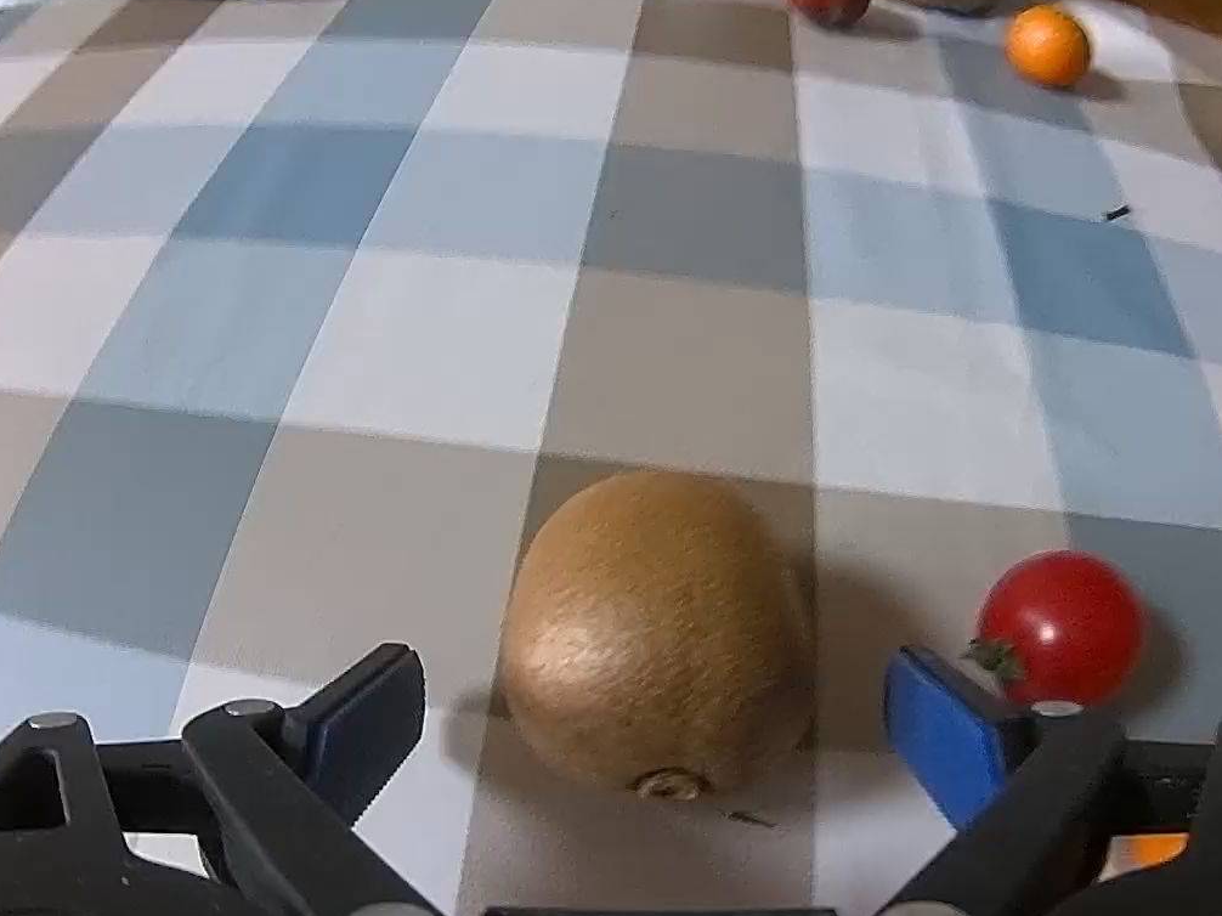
Query: If the small orange at (x=1050, y=47) were moved halfway toward the brown kiwi, would it then be left of the brown kiwi in the camera's view?
A: no
B: yes
Result: A: no
Query: Would the small orange at (x=1050, y=47) be in the half of this photo touching the neighbouring image if the neighbour went on the left?
A: no
B: yes
Result: A: no
Query: If this photo were flipped upside down, would the small orange at (x=1050, y=47) appear below the brown kiwi?
A: no
B: yes
Result: B: yes
Query: Flicking between left and right images of a stereo camera here, which would appear to jump less: the brown kiwi or the small orange at (x=1050, y=47)?
A: the small orange
B: the brown kiwi
Result: A: the small orange
Query: If the camera moved only as far as the brown kiwi is away, would it still fall short of the small orange at (x=1050, y=47)?
A: no
B: yes
Result: B: yes
